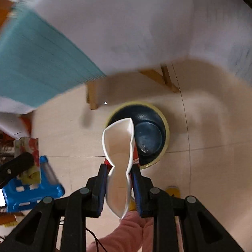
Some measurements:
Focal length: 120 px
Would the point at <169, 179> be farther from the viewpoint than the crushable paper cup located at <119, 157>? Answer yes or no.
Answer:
yes
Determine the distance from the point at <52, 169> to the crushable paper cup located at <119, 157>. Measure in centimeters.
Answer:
100.1
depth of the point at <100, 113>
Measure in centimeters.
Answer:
75.8
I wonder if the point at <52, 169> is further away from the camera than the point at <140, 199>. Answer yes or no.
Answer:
yes
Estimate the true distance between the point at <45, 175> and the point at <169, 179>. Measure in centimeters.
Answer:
90.9
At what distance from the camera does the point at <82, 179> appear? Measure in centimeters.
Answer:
73.2
